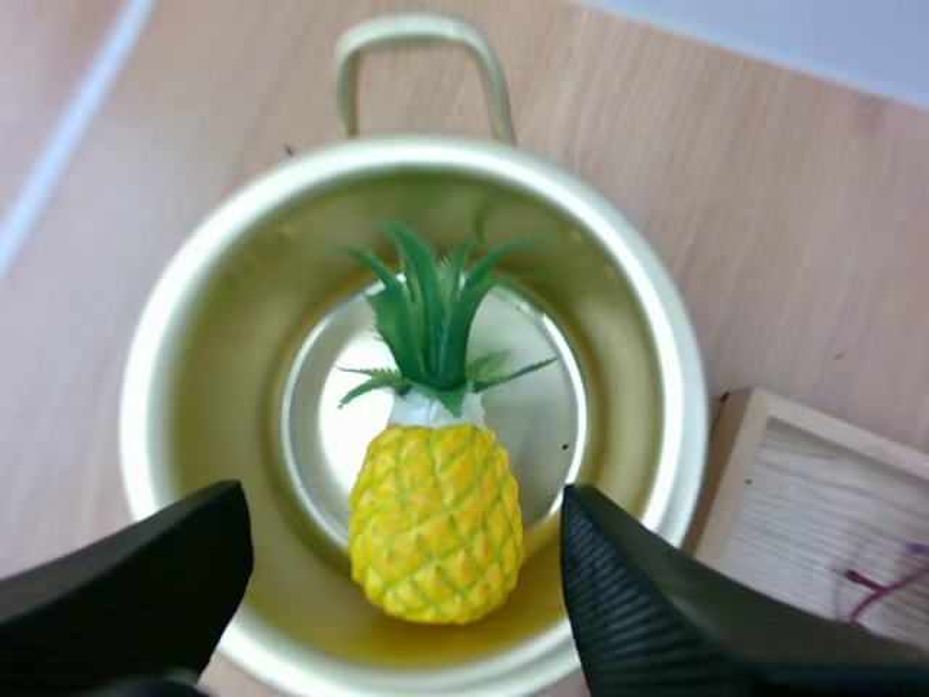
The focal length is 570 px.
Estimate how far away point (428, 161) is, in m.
0.17
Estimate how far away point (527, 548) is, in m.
0.21
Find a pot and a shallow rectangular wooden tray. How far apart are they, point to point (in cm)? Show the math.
Pot: at (256, 311), depth ≈ 19.7 cm
Shallow rectangular wooden tray: at (815, 500), depth ≈ 20.3 cm
Gap across the image ≈ 21.2 cm
Depth gap = 20.3 − 19.7 = 0.6 cm
Distance = √(gap across the image² + depth gap²) = √(21.2² + 0.6²) = 21.2 cm
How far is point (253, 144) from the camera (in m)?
0.26
